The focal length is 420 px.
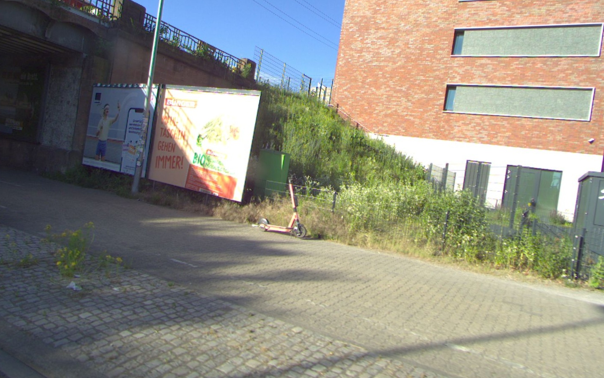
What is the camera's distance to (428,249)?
8187mm

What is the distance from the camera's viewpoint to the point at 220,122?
35.9 feet

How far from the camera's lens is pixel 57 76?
1532 centimetres

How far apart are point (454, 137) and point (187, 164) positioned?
54.1 feet

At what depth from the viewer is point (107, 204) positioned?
1022 cm

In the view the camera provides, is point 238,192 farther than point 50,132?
No

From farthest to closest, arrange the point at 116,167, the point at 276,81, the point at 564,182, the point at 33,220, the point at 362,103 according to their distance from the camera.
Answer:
the point at 362,103
the point at 276,81
the point at 564,182
the point at 116,167
the point at 33,220

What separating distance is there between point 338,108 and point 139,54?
13865 millimetres

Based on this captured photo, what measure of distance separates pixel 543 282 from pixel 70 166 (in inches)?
561

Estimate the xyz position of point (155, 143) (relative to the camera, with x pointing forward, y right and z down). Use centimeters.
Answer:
(1216, -426, -127)

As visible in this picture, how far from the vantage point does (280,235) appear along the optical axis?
346 inches

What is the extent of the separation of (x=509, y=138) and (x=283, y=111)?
1186 cm

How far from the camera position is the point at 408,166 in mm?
19310

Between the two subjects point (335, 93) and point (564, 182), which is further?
point (335, 93)

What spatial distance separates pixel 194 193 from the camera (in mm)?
11772

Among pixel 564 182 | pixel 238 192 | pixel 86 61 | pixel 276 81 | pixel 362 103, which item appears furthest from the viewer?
pixel 362 103

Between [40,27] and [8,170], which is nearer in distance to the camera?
[40,27]

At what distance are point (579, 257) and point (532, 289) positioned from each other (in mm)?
1559

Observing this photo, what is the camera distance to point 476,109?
22.6m

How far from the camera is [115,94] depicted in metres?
13.5

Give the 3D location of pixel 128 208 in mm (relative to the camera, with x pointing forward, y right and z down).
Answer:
(9779, -4016, 439)

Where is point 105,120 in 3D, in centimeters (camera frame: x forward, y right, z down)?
(1364, -639, -217)

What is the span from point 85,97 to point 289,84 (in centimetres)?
1615
